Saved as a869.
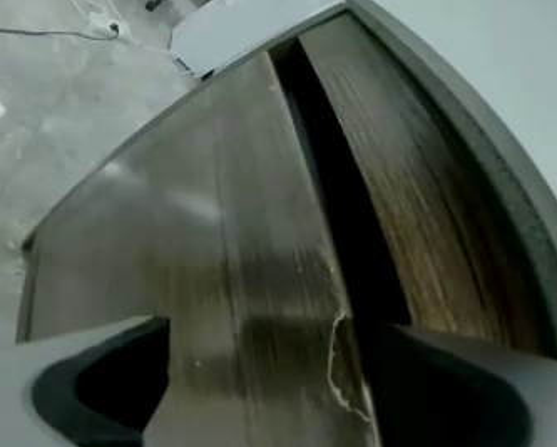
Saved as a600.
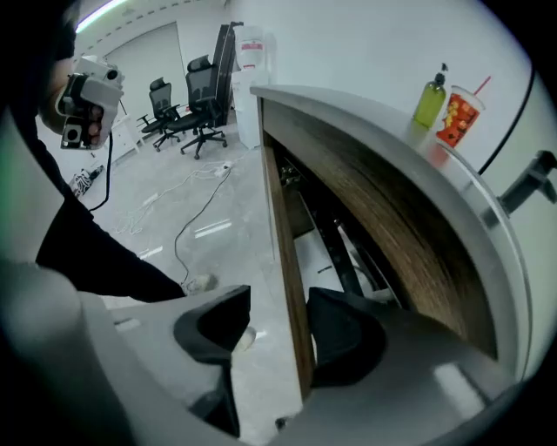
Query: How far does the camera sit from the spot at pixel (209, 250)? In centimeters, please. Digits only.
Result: 76.3
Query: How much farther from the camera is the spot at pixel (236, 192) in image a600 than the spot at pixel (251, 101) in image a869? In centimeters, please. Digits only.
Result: 83.4
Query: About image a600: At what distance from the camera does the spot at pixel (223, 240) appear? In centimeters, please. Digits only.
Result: 80.2
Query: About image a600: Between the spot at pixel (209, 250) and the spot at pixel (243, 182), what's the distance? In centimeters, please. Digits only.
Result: 61.9
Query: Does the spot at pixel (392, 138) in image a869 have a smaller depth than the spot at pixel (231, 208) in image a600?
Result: Yes.
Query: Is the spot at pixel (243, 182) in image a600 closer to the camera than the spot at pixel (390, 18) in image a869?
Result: No.
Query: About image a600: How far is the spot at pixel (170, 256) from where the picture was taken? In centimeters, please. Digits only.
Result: 71.7
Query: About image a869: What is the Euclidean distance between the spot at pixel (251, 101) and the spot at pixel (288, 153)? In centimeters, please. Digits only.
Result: 7.1
